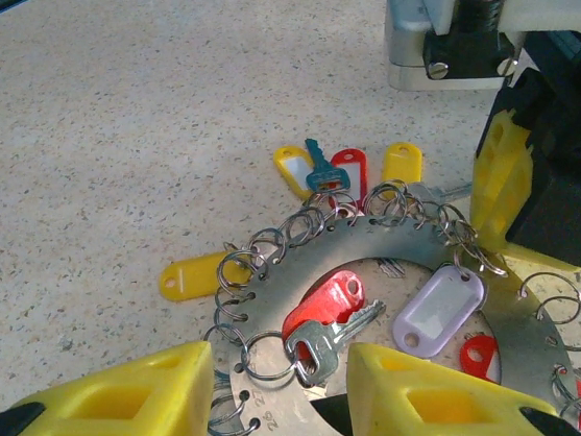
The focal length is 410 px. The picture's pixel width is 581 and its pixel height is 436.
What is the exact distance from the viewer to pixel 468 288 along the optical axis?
18.9cm

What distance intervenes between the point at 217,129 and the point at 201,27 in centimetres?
16.0

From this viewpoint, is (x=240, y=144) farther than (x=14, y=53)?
No

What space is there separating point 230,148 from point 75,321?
140mm

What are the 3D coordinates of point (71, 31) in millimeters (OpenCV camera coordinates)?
(-228, -194, 408)

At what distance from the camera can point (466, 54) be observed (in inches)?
4.84

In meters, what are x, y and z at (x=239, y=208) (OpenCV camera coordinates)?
(-0.030, -0.006, 0.238)

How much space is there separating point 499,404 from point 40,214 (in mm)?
265

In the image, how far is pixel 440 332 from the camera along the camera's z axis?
18.2 centimetres

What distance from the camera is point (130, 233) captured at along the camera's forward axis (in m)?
0.233

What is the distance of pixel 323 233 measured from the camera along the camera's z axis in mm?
215

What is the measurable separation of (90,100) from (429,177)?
0.268 metres

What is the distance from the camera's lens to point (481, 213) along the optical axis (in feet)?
0.630

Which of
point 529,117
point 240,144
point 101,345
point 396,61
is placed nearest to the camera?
point 396,61

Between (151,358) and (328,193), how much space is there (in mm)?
166

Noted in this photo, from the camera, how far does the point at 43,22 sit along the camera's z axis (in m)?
0.429

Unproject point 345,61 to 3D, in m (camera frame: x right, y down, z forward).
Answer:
(0.044, -0.126, 0.326)

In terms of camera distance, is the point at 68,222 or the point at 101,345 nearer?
the point at 101,345

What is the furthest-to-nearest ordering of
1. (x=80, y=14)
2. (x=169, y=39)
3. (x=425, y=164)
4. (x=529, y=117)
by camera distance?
(x=80, y=14)
(x=169, y=39)
(x=425, y=164)
(x=529, y=117)

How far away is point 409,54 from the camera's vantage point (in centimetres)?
12.7

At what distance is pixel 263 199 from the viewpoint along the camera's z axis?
0.241 meters

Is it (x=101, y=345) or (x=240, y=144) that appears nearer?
(x=101, y=345)

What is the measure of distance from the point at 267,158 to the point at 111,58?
20.9cm
